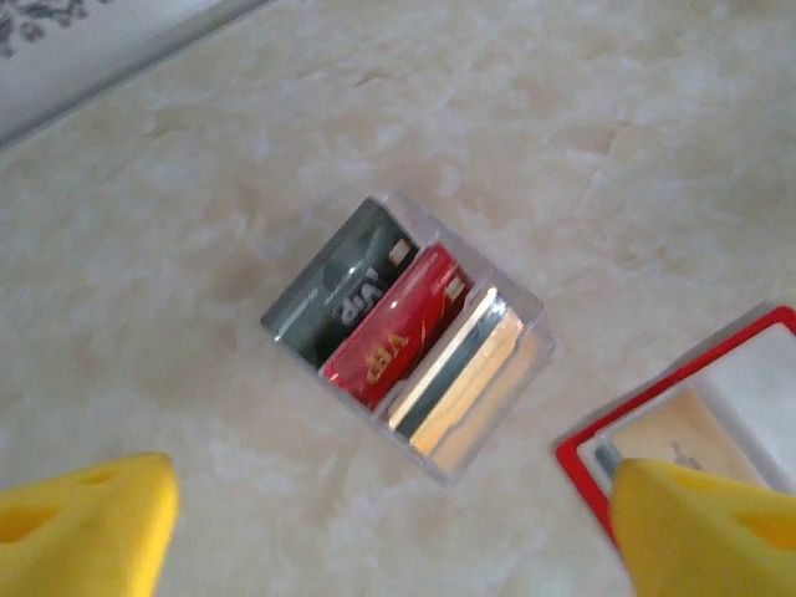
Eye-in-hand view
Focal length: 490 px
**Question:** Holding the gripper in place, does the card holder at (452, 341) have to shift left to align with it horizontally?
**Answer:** Yes

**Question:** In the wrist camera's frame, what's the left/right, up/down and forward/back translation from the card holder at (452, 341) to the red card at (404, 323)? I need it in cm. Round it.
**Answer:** Left 2 centimetres, then up 1 centimetre, then forward 1 centimetre

